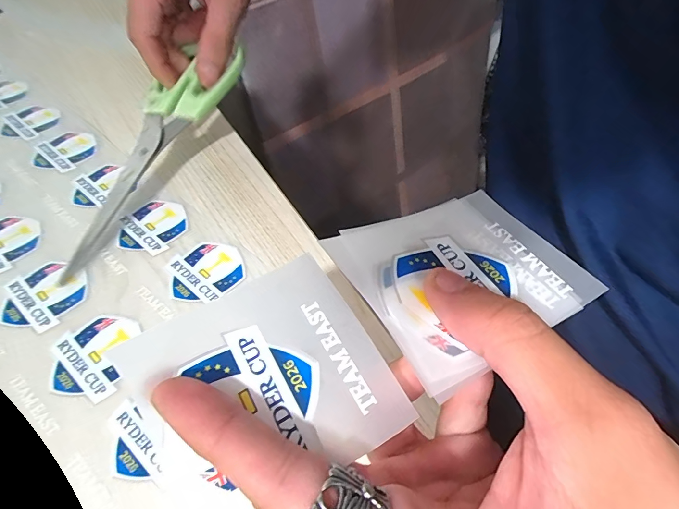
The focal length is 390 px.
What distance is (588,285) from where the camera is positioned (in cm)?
13.7

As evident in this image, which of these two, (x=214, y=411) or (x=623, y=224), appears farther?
(x=623, y=224)

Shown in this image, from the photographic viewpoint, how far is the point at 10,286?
219 mm

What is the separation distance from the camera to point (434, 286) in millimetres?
123

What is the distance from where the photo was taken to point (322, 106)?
0.68 metres

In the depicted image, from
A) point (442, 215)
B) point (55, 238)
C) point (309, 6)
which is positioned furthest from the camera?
point (309, 6)

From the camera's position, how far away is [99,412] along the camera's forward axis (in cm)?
18.2

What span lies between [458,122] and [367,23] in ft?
1.24

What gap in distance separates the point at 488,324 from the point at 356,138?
0.70m

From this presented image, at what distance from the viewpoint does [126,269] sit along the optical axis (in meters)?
0.23

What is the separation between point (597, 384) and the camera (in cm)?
9.6

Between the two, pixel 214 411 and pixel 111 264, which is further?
pixel 111 264

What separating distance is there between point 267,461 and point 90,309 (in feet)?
0.56

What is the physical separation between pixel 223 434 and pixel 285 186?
64.5cm

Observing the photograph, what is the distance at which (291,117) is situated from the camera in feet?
2.16

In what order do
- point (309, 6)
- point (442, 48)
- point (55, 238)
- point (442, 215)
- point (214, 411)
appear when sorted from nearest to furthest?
1. point (214, 411)
2. point (442, 215)
3. point (55, 238)
4. point (309, 6)
5. point (442, 48)

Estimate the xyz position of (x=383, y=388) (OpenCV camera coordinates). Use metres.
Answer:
(0.014, 0.041, 0.119)

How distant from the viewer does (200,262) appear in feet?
0.77

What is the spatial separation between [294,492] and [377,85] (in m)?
0.75

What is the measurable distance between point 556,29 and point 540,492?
0.776 ft

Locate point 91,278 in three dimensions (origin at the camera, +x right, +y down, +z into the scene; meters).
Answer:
(-0.145, 0.014, 0.225)

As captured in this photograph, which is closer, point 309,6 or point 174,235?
point 174,235

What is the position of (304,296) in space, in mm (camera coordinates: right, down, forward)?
(-12, 15, 134)
